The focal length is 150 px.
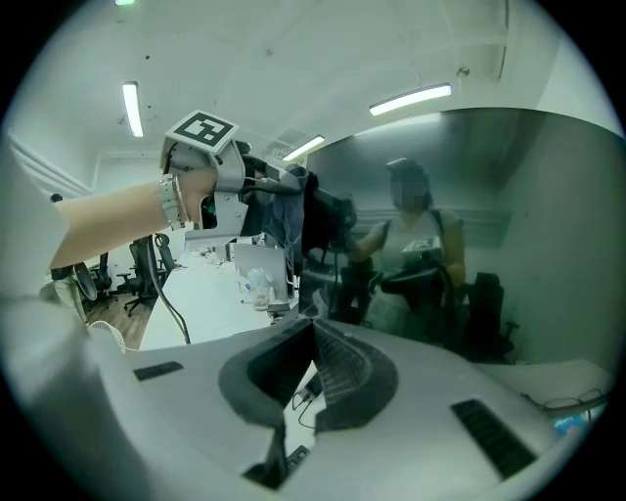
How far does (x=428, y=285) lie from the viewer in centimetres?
13.1

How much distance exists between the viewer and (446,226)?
0.12 meters

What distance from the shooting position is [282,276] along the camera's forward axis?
631mm

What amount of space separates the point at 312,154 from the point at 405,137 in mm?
153

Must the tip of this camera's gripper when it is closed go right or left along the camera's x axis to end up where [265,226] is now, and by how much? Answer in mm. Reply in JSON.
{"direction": "left", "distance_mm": 61}

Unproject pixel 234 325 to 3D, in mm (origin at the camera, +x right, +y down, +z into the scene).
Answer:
(-288, 282, 467)

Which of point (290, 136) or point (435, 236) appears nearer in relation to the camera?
point (435, 236)

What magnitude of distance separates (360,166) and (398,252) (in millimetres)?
124

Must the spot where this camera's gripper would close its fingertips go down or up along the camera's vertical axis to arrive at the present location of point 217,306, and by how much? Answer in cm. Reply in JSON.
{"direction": "down", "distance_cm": 21.4}

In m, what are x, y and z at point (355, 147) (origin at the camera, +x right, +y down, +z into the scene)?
(0.061, -0.146, 0.184)

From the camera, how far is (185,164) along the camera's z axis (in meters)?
0.12

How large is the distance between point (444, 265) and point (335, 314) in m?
0.15

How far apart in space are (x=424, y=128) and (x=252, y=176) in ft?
0.73

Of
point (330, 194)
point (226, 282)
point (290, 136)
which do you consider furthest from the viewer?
point (290, 136)

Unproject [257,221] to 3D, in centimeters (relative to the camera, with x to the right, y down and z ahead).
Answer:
(-8.0, -3.9, 20.5)

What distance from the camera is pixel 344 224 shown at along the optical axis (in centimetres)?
19.8

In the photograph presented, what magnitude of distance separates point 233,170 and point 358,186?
5.98 inches

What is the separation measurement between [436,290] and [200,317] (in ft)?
2.41

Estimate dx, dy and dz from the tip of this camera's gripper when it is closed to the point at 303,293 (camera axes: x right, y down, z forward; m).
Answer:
(-0.009, 0.023, 0.139)

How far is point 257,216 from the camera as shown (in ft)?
0.67

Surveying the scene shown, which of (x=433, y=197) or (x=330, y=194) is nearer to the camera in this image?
(x=433, y=197)

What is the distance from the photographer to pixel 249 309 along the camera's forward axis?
0.58 m

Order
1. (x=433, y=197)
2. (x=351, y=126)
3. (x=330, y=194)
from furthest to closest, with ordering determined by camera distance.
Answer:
(x=351, y=126) > (x=330, y=194) > (x=433, y=197)

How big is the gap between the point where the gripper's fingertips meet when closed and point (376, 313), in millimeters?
109

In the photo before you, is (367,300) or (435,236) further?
(367,300)

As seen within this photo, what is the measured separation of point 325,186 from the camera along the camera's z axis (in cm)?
21.8

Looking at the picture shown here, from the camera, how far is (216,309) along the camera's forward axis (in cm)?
55.7
